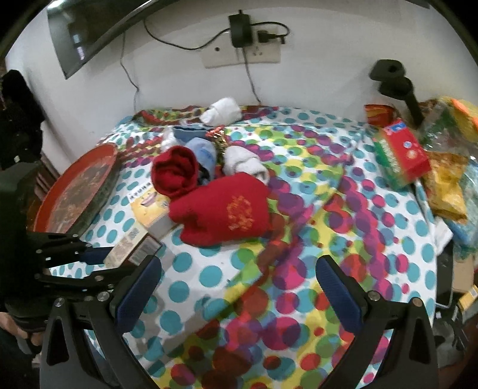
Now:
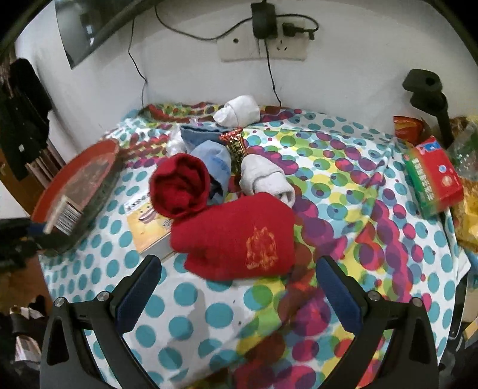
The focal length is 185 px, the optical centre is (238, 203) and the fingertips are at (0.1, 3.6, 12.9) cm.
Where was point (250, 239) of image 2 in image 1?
[230, 205]
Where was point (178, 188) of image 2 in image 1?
[173, 172]
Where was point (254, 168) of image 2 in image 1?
[234, 155]
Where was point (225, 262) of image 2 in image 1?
[212, 226]
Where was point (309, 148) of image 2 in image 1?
[284, 138]
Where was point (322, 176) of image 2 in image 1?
[295, 160]
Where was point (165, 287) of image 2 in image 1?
[165, 259]
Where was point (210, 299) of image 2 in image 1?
[203, 264]
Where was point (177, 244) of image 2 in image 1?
[173, 215]
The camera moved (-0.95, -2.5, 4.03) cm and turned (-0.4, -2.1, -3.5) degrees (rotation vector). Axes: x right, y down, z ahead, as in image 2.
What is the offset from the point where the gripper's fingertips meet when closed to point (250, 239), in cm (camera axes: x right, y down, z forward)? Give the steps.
In image 1: (230, 205)
Lens distortion: small
Corrected for the turn = (230, 205) rotated by (0.4, 2.1, 3.5) degrees = (237, 203)
Disparity in y = 203 − 239 = -36 px
Pixels from centre = 203 − 203 = 0 px
Depth = (focal length × move down − pixels from centre × move ahead) ÷ disparity = (185 × (-2.5) − 0 × 4.03) ÷ (-36) = (-462.5 − 0) ÷ (-36) = -462.5 ÷ (-36) = 12.8 cm
Right of the camera = (x − centre x) × depth ÷ focal length = (250 − 238) × 12.8 ÷ 185 = 0.8 cm
Down from the camera = (y − centre y) × depth ÷ focal length = (239 − 203) × 12.8 ÷ 185 = 2.5 cm
From the fingertips = (right, down, depth) − fingertips = (0.8, 2.5, 12.8) − (0.1, 3.6, 12.9) = (0.7, -1.1, -0.1) cm
Between the fingers? maybe
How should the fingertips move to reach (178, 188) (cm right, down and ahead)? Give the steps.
In image 1: (173, 172)
Lens distortion: small
Corrected for the turn = (173, 172) rotated by (0.4, 2.1, 3.5) degrees = (182, 167)
Disparity in y = 167 − 188 = -21 px
Pixels from centre = 167 − 203 = -36 px
Depth = (focal length × move down − pixels from centre × move ahead) ÷ disparity = (185 × (-2.5) − (-36) × 4.03) ÷ (-21) = (-462.5 − (-145.08)) ÷ (-21) = -317.42 ÷ (-21) = 15.1 cm
Right of the camera ≈ -5.1 cm
Down from the camera ≈ -1.3 cm
From the fingertips = (right, down, depth) − fingertips = (-5.1, -1.3, 15.1) − (0.1, 3.6, 12.9) = (-5.2, -4.9, 2.2) cm
Between the fingers? no
